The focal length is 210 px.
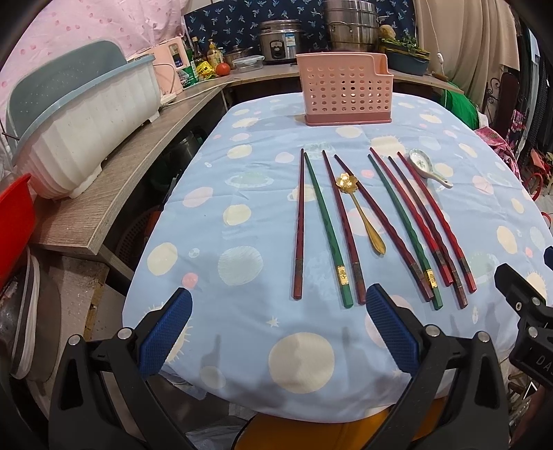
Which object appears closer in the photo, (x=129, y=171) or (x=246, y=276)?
(x=246, y=276)

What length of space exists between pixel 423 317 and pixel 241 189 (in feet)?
0.876

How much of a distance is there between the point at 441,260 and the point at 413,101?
0.550 meters

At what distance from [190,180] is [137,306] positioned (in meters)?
0.218

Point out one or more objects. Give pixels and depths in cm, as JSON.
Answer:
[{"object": "pink holder", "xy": [345, 90], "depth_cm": 32.3}, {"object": "gold spoon", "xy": [359, 211], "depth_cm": 23.2}, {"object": "chopsticks", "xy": [387, 223], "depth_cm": 21.0}, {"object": "table", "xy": [241, 242], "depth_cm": 23.2}, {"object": "ceramic spoon", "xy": [427, 166], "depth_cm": 25.9}]

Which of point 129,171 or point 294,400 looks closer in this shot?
point 294,400

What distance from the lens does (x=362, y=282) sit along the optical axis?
0.578 ft

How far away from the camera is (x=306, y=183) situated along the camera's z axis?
27.7cm

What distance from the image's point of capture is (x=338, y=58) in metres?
0.275

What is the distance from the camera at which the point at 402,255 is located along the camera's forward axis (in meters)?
0.185

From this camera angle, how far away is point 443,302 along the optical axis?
5.67 inches

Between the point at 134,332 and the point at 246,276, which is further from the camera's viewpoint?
the point at 246,276

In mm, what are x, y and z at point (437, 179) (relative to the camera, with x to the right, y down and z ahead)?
(228, -63, 234)

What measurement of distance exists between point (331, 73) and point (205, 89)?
464 mm

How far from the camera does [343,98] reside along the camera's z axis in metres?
0.337

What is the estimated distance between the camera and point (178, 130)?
1.231 ft

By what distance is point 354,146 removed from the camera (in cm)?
31.7

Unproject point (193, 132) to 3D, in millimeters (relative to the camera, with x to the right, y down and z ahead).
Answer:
(-301, -328, 667)
